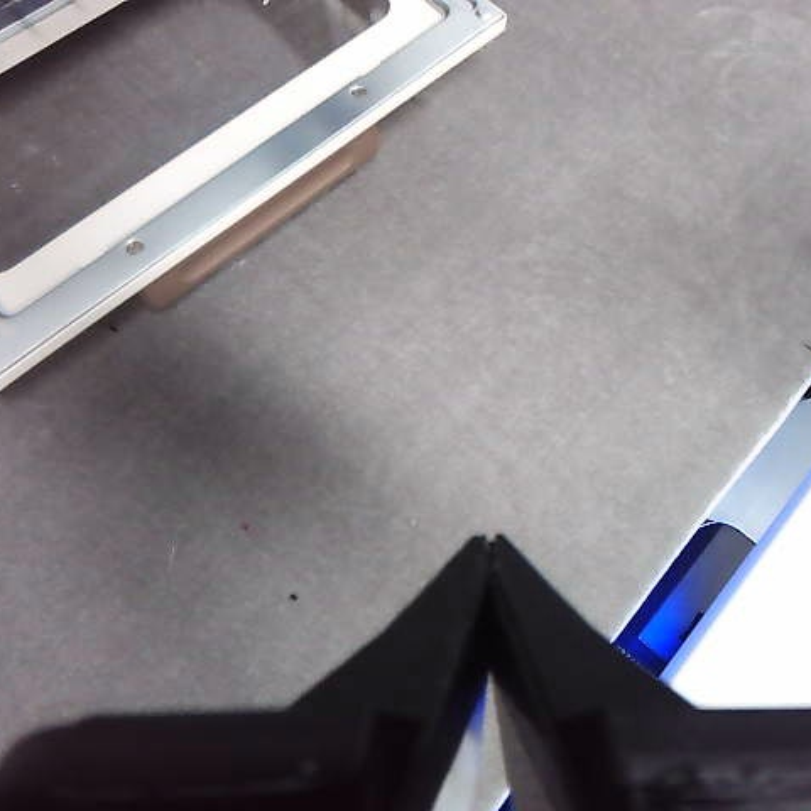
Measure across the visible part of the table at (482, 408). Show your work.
True size: about 24.6 cm
Edges: (328, 194), (630, 612)
Size in pixels = sqrt((630 - 328)^2 + (612 - 194)^2) = 516 px
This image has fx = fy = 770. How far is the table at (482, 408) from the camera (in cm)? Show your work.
Depth = focal length * true size / size in pixels = 770 * 24.6 / 516 = 36.7 cm
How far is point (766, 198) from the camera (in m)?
0.406
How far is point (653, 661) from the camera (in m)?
0.335
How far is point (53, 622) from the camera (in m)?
0.308
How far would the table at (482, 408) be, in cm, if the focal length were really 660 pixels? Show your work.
Depth = focal length * true size / size in pixels = 660 * 24.6 / 516 = 31.5 cm
